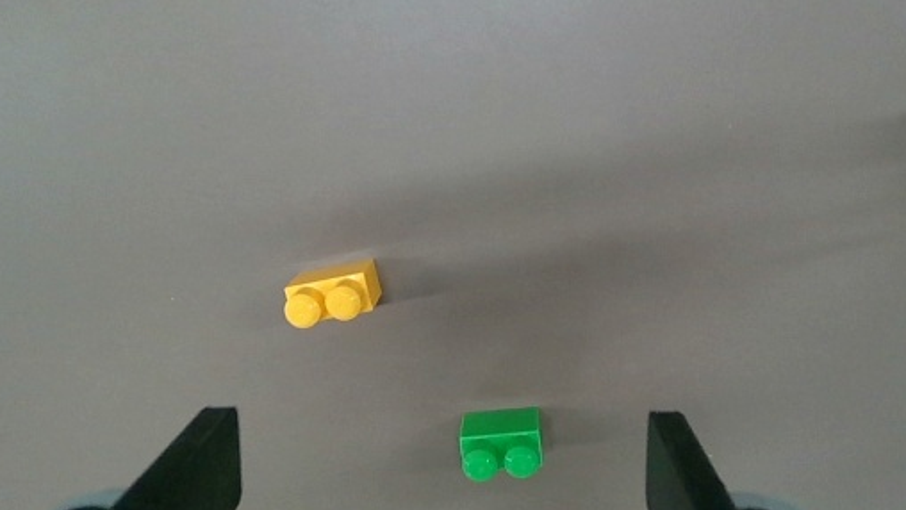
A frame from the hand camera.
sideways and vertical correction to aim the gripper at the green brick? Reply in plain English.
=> Move the gripper 20 millimetres right and 181 millimetres down.
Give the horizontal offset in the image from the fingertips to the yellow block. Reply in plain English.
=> 96 millimetres left to line up with the yellow block.
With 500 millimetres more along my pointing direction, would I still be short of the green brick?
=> no
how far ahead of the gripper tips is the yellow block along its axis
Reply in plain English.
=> Estimated 332 millimetres.
